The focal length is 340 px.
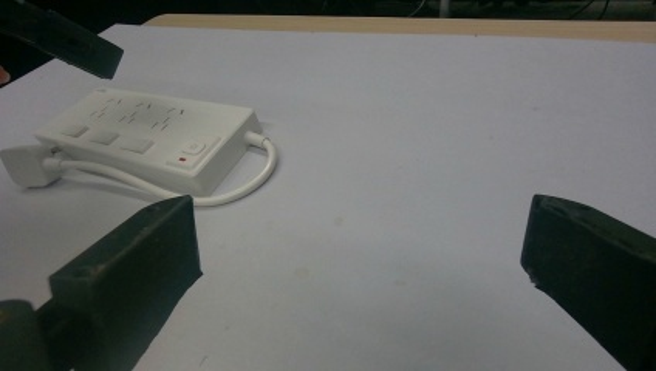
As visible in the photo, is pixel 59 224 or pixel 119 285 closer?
pixel 119 285

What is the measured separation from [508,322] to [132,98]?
378 millimetres

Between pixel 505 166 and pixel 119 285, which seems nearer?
pixel 119 285

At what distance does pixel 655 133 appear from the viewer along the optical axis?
0.764 ft

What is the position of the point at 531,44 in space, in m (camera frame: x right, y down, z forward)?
(0.210, -0.146, 0.344)

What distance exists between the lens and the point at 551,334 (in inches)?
6.17

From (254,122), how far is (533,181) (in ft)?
0.722

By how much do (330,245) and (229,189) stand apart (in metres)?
0.098

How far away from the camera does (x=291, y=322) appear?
0.594ft

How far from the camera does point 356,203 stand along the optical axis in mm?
233

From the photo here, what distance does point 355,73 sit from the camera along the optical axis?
0.361 meters

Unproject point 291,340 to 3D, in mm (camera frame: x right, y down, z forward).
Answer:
(-19, 81, 174)

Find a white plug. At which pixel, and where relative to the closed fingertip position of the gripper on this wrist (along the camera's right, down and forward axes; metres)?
(25, 164), offset (-0.270, -0.024, 0.177)

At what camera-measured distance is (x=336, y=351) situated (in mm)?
167

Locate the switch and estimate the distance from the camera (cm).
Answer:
[192,147], 26.5 cm

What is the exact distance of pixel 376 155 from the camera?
26.4 centimetres

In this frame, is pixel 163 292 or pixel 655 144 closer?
pixel 163 292

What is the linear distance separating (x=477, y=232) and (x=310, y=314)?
0.359 ft

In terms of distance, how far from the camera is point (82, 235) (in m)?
0.252
